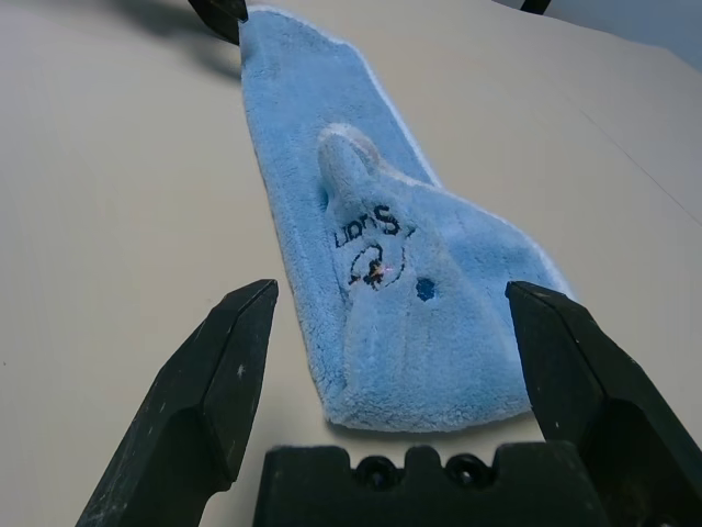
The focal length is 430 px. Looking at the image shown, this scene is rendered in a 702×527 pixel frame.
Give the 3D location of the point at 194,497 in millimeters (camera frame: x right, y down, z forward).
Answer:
(-28, 44, 80)

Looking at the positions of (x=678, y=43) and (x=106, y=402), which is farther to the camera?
(x=678, y=43)

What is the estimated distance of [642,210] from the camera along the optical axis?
375 millimetres

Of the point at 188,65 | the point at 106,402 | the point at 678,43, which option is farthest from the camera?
the point at 678,43

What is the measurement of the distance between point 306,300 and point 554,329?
11.1 centimetres

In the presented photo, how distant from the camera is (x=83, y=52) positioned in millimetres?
263

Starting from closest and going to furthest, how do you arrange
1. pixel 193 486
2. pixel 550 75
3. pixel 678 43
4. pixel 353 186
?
1. pixel 193 486
2. pixel 353 186
3. pixel 550 75
4. pixel 678 43

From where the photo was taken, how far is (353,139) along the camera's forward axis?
212 millimetres

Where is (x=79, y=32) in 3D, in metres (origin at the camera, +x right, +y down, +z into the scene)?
(-0.170, -0.147, 0.276)

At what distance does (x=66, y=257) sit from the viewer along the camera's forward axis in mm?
171

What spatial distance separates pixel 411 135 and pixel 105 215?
0.696ft

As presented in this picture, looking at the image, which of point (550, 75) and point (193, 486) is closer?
point (193, 486)

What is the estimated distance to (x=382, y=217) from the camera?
0.642 feet

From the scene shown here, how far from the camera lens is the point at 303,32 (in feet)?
1.16

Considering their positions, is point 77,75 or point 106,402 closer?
point 106,402

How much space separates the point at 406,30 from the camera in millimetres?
489

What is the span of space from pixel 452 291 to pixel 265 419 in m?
0.09

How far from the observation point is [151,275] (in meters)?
0.18

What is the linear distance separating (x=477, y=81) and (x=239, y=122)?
0.29 meters

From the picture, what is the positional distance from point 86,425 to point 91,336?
3.2 cm

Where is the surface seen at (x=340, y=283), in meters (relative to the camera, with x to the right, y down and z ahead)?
(-0.002, 0.010, 0.195)

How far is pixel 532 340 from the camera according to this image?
10.7 centimetres

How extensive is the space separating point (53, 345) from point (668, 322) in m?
0.33
